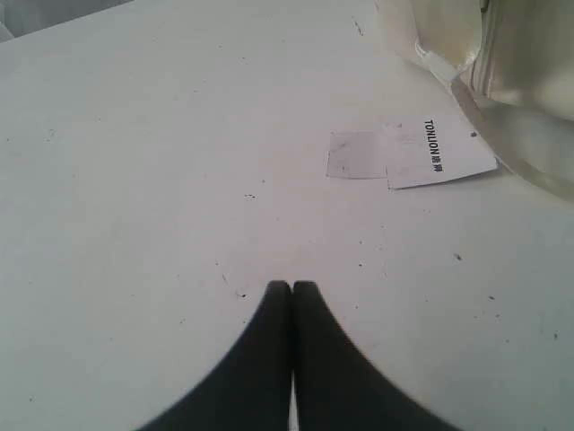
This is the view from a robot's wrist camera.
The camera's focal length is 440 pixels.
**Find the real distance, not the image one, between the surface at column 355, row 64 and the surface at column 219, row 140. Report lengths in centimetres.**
13.8 cm.

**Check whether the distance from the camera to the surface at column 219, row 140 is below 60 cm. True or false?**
True.

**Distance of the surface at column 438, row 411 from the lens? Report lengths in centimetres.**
18.4 cm.

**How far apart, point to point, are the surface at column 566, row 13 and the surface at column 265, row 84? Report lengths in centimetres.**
23.0 cm.

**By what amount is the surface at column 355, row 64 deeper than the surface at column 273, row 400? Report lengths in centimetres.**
32.1 cm.

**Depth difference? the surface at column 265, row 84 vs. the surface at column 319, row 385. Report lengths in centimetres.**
32.9 cm.

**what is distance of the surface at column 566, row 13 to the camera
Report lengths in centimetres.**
26.0 cm.

